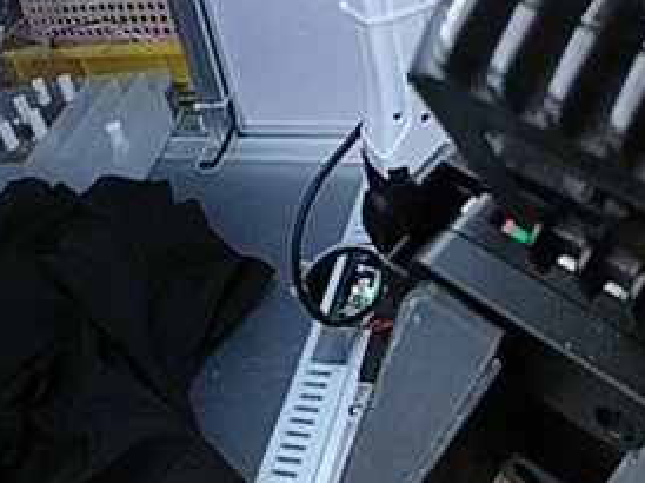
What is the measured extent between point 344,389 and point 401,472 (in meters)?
0.459

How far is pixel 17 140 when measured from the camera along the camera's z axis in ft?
2.695

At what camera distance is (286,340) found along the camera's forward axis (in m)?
0.619

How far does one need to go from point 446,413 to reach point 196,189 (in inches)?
26.54

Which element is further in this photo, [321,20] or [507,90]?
[321,20]

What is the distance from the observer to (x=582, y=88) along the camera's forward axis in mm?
56

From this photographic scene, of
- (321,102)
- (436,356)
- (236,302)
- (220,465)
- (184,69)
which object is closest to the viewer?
(436,356)

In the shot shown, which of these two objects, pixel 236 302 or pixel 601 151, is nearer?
pixel 601 151

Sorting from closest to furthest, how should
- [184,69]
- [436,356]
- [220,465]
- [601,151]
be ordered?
[601,151]
[436,356]
[220,465]
[184,69]

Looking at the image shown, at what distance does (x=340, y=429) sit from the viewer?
21.62 inches

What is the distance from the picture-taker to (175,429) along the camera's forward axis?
0.486m

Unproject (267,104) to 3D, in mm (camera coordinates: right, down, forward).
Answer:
(-56, -139, 808)

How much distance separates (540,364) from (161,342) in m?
0.499

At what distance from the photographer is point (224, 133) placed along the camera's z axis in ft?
2.698

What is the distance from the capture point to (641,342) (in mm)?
118

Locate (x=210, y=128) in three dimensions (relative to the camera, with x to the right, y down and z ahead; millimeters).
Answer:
(-117, -119, 828)

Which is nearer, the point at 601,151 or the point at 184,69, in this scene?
the point at 601,151

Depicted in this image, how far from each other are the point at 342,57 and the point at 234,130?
0.152m

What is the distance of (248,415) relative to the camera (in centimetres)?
57.1

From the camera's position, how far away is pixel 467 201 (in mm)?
147

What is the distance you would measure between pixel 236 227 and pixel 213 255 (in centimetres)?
6.9

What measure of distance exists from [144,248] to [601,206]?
0.618 meters

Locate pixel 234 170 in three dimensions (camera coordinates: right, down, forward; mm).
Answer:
(-88, -70, 791)
